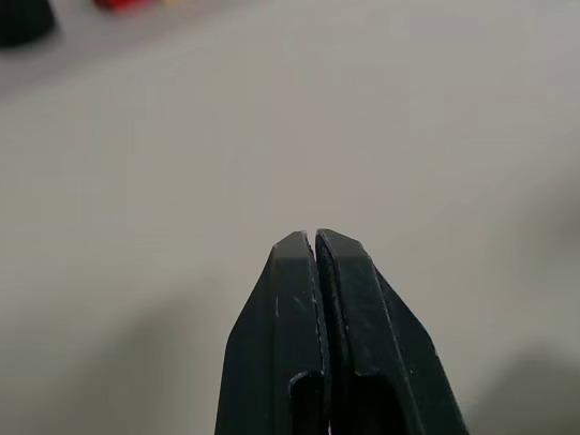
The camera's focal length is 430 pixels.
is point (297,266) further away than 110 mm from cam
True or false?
False
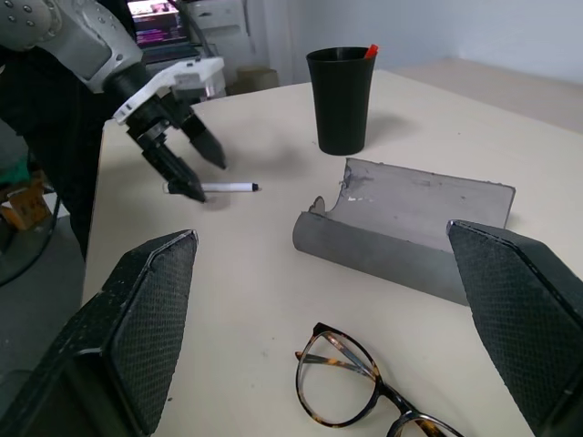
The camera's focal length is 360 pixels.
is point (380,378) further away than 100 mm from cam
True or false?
True
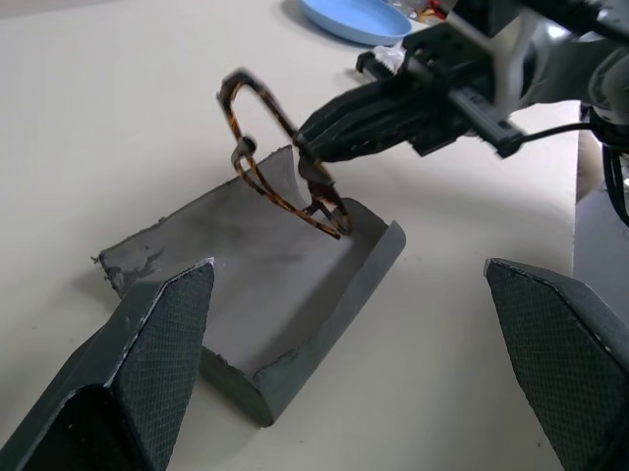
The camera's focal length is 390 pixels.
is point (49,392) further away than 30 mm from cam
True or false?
True
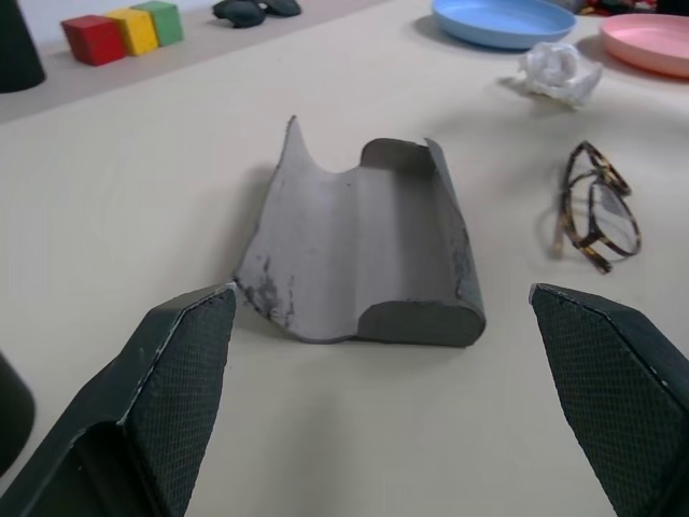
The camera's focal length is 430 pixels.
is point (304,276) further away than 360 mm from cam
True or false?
False
